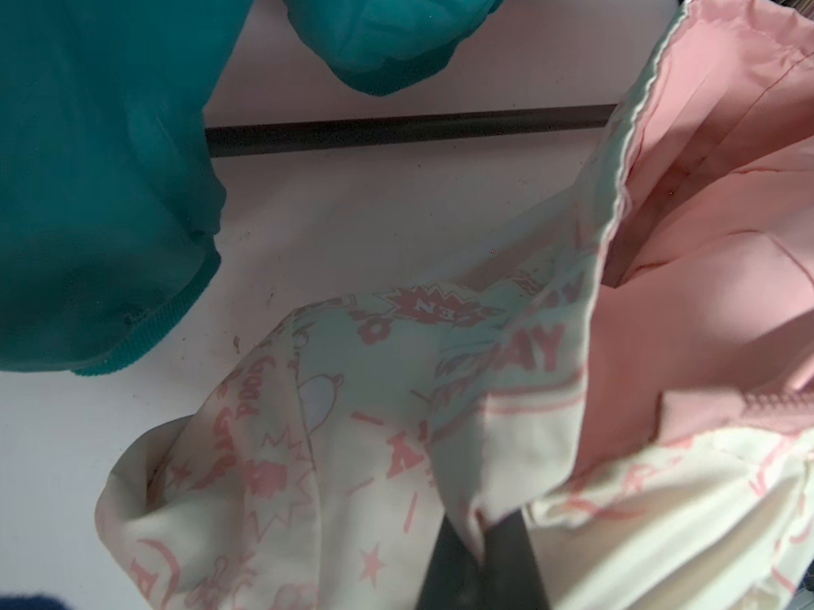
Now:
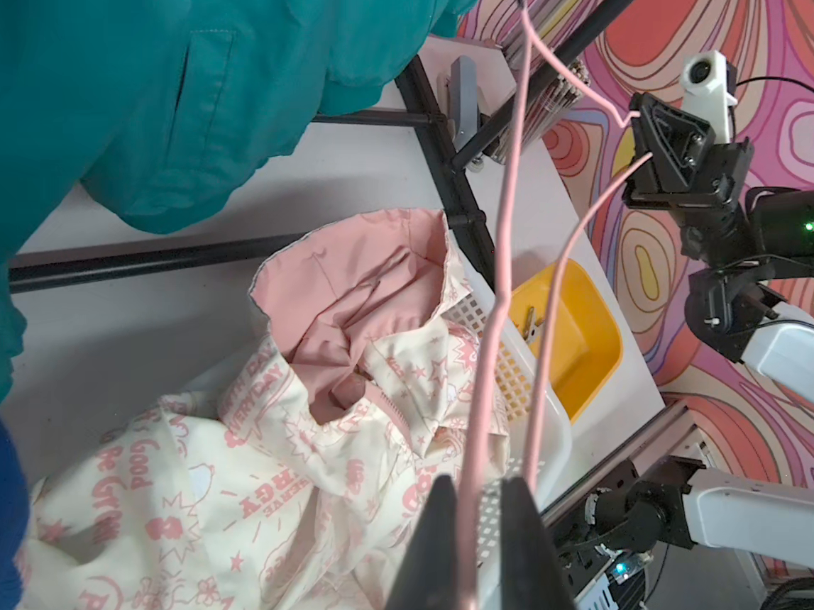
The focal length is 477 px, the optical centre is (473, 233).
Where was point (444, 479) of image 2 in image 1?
moved
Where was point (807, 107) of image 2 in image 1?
out of view
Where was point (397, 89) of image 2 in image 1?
out of view
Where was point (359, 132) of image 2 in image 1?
out of view
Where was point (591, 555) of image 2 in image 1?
out of view
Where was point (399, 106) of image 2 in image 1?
out of view
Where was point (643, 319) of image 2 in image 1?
out of view
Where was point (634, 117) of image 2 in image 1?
moved
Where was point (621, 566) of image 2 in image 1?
out of view
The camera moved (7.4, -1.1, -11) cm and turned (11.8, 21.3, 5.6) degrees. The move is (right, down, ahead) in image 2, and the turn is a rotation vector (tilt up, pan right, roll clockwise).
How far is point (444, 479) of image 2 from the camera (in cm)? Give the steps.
Same point in image 1: it moved, so can't triangulate
Estimated depth ≈ 9.2 cm
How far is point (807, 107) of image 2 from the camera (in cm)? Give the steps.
Same point in image 1: out of view, so can't triangulate
Estimated depth ≈ 66.4 cm
